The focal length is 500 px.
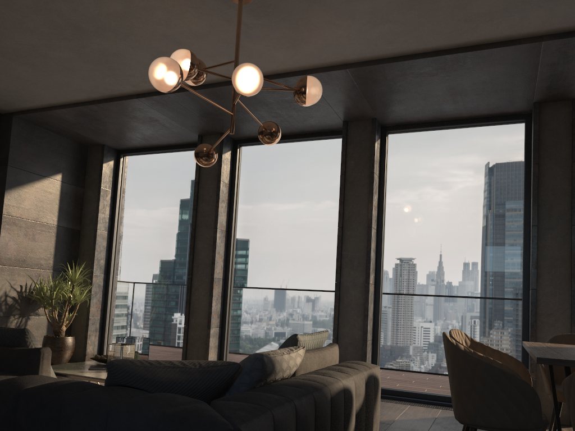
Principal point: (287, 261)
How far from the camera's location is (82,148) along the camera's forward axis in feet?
22.8

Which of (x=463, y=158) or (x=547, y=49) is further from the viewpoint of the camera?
(x=463, y=158)

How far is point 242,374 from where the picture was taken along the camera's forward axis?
6.73ft

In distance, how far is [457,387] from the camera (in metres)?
2.49

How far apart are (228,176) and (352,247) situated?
6.37ft

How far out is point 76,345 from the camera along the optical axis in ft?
22.2

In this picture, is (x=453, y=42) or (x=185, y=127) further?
(x=185, y=127)

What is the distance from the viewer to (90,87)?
5.13 metres

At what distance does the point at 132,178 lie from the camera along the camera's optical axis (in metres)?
7.03

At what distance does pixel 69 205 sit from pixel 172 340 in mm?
2352

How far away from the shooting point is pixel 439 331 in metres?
5.20

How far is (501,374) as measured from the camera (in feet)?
7.67

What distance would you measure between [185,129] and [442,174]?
3101 mm

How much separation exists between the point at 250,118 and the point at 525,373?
388 centimetres

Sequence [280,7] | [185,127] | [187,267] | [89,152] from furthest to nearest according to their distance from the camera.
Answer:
1. [89,152]
2. [187,267]
3. [185,127]
4. [280,7]

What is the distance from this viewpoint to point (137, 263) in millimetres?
6840

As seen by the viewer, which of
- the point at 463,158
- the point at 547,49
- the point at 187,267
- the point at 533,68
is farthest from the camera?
the point at 187,267

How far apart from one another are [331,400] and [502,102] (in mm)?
3854

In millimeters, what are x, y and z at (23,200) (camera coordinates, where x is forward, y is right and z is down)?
(6122, -3255, -745)

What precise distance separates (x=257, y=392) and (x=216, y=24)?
10.1 ft

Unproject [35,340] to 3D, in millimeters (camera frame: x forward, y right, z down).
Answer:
(2273, -1155, 367)

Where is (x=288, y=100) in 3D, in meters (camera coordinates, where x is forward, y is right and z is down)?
(5.05, 0.01, -1.64)

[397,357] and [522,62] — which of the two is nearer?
[522,62]
